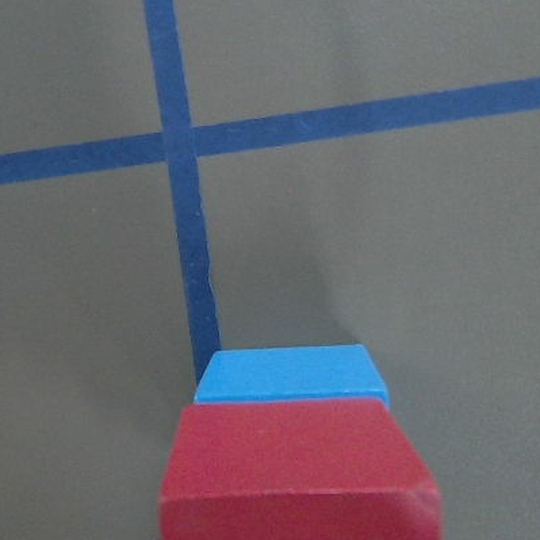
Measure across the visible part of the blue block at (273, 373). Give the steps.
Real span ~ 5.1 cm
Edges: (205, 372), (381, 376)
Span in pixels = sqrt((381 - 205)**2 + (376 - 372)**2) = 176 px
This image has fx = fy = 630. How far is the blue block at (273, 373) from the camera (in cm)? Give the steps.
Depth = focal length * real span / span in pixels = 630 * 5.1 / 176 = 18.3 cm
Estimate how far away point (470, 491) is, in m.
0.210
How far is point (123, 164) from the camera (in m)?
0.213
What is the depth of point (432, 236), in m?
0.207
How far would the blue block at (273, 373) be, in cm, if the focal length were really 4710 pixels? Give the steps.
Depth = focal length * real span / span in pixels = 4710 * 5.1 / 176 = 136.5 cm
